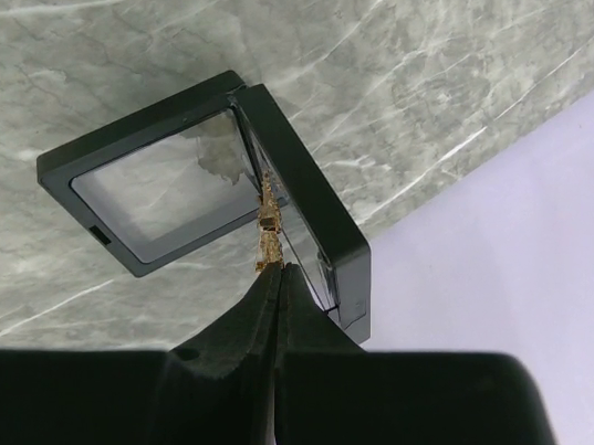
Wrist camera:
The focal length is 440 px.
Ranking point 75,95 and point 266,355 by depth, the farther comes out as point 75,95.
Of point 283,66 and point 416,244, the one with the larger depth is point 416,244.
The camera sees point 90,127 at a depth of 0.133 m.
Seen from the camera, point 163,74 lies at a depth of 0.131 m.
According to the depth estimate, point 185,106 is 0.137 m from the camera.
